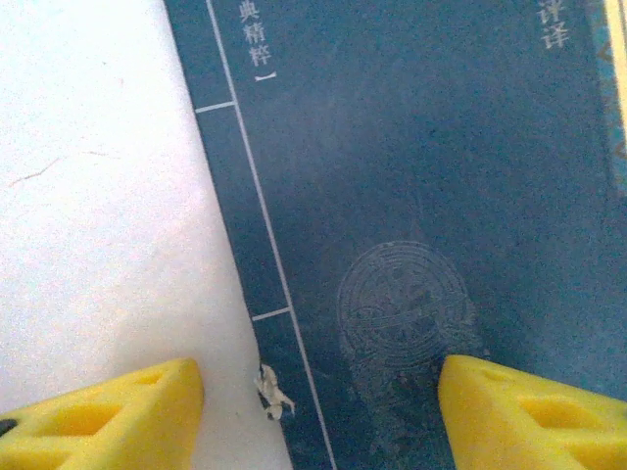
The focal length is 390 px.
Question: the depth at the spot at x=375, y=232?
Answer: Around 8.9 cm

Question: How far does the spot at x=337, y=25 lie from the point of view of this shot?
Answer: Around 8.8 cm

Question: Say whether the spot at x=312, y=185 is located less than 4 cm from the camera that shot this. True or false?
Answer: False

